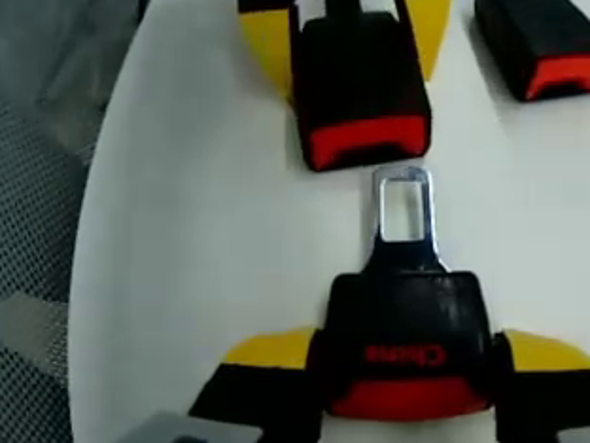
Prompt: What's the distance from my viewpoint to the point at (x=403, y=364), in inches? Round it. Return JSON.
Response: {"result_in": 4}

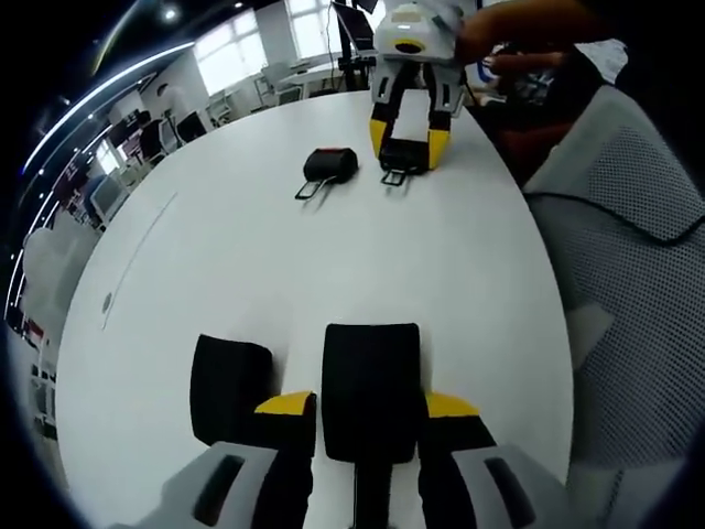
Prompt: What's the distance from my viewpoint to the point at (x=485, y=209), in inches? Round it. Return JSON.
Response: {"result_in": 8}

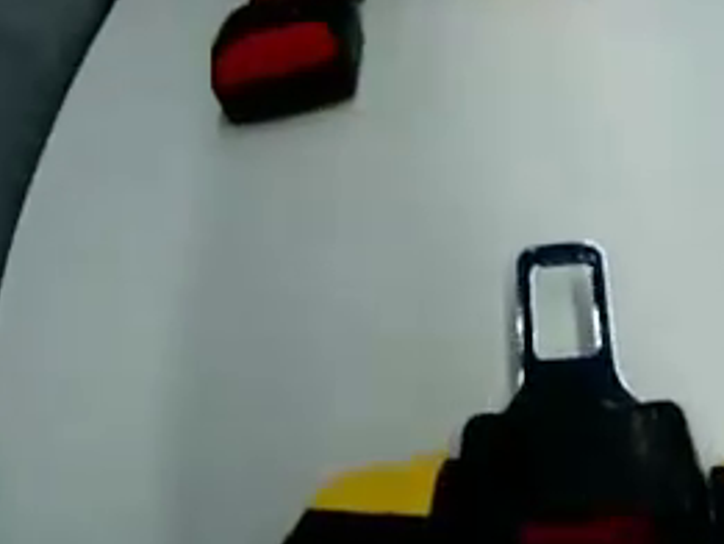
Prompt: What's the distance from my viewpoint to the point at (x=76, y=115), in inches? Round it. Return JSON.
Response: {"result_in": 10}

